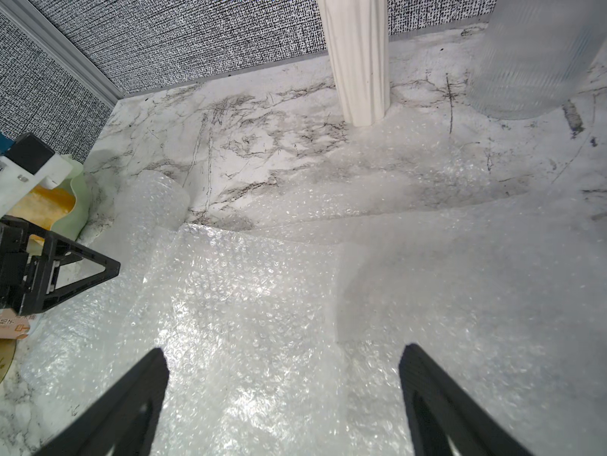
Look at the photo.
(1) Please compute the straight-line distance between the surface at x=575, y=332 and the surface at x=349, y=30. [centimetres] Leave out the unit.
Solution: 29.1
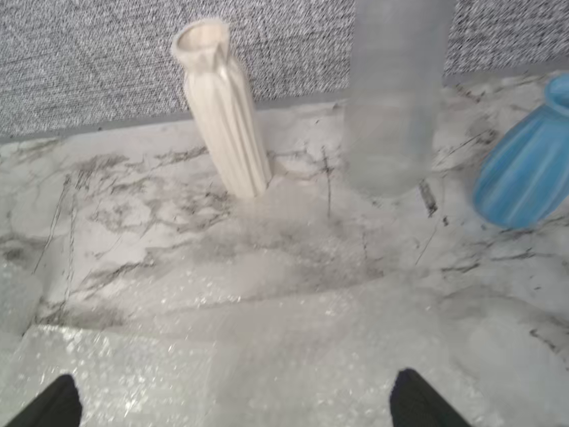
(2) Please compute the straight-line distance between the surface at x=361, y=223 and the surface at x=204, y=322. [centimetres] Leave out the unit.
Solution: 19.2
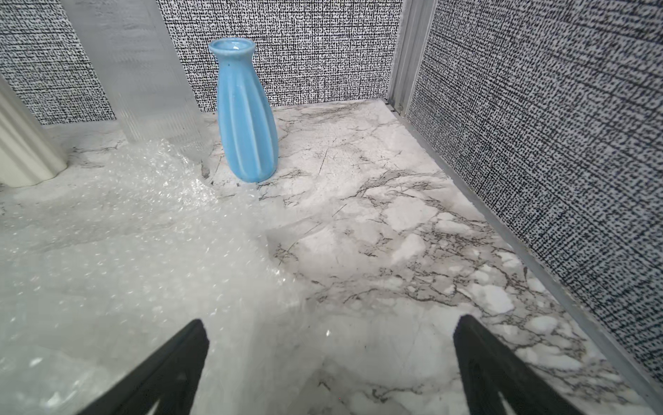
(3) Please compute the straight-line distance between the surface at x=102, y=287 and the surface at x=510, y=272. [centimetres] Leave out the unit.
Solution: 34.0
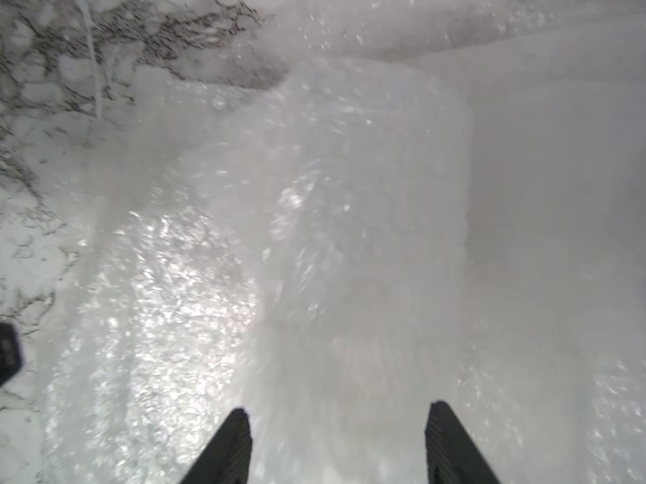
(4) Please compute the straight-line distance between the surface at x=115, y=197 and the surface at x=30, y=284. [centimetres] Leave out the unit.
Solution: 8.6
